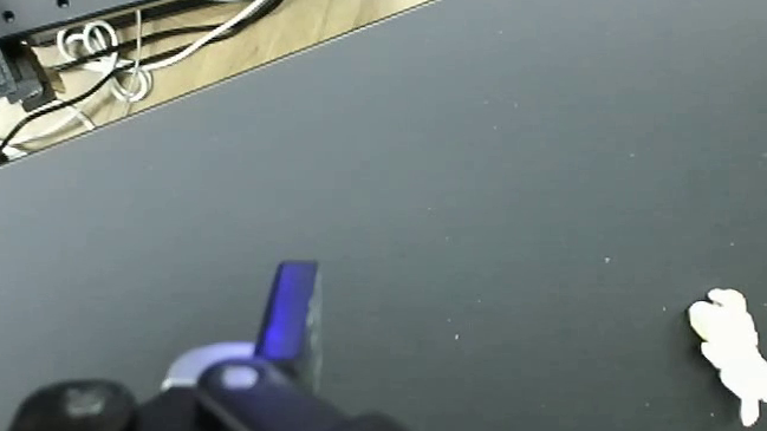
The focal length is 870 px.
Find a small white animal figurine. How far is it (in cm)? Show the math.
Pixel: (722, 320)
Opposite edges: (709, 290), (759, 415)
Span in pixels = sqrt((759 - 709)^2 + (415 - 290)^2) = 135 px
Physical span: about 10.1 cm
Distance = focal length * physical span / span in pixels = 870 * 10.1 / 135 = 65.1 cm
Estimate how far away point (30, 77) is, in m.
0.54
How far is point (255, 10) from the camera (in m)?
1.21
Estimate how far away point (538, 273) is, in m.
0.60
